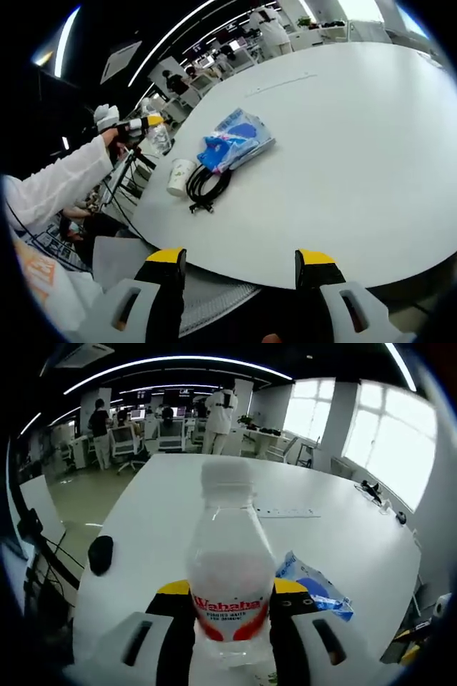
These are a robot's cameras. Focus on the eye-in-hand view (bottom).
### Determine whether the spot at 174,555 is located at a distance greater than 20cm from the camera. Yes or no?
yes

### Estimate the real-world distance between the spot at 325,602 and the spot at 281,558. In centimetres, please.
15.1cm

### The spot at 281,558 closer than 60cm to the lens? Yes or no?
yes

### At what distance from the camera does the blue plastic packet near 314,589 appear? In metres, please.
0.259m

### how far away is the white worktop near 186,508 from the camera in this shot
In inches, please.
17.0in

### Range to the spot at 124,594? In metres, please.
0.197m

